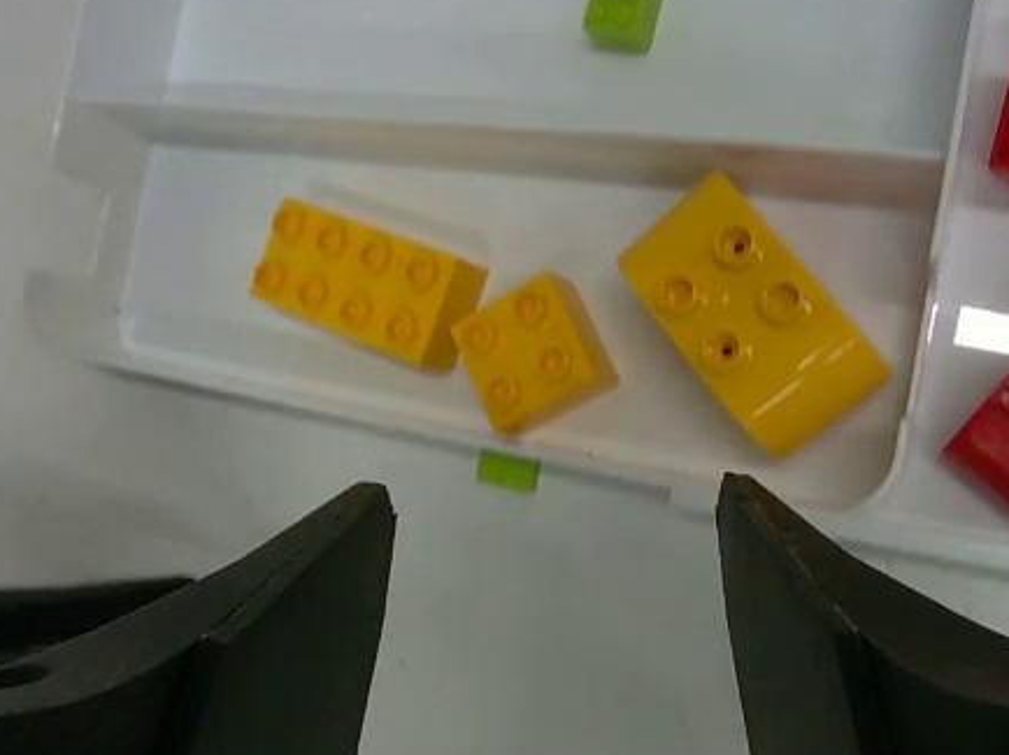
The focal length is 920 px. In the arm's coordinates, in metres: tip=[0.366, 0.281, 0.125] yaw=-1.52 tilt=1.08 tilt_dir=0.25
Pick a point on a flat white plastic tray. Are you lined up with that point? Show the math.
Flat white plastic tray: at (514, 149)
Spot straight below the gripper: (698, 512)
Offset right in the picture ≈ -0.041 m
Offset up in the picture ≈ 0.097 m
Picture right, in the arm's axes = (cos(yaw), sin(yaw)) = (cos(-1.52), sin(-1.52)) = (0.051, -0.999)
Picture up, in the arm's axes = (-sin(yaw), cos(yaw)) = (0.999, 0.051)
Move = offset right × picture right + offset up × picture up = -0.041 × (0.051, -0.999) + 0.097 × (0.999, 0.051) = (0.095, 0.046) m
Goal = tip + move = (0.366, 0.281) + (0.095, 0.046) = (0.461, 0.327) m
Length of the move = √(0.095² + 0.046²) = 0.106 m
Lined up (within 0.02 m)? 0.106 ≥ 0.02, so no
